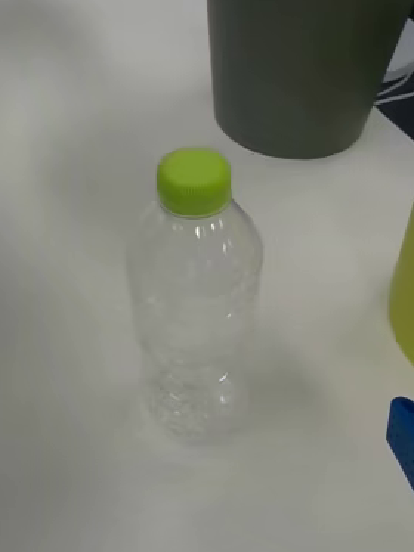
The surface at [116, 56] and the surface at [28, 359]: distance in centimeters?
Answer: Approximately 41.5 centimeters
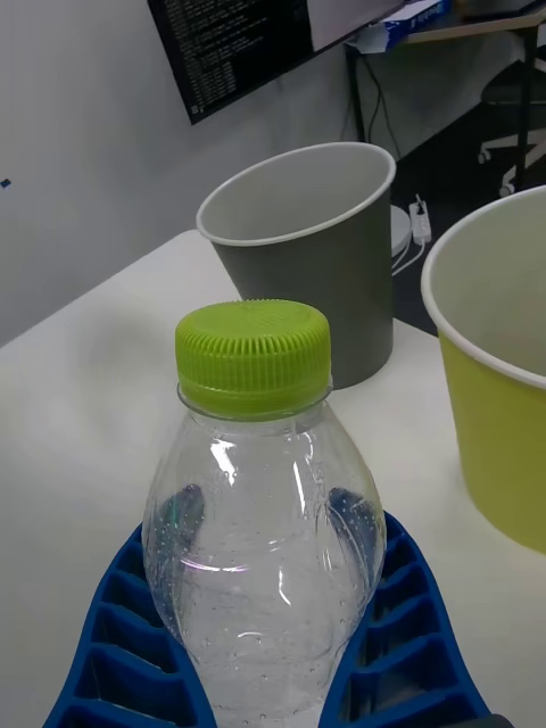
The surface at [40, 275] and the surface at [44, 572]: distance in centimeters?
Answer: Approximately 144.0 centimeters
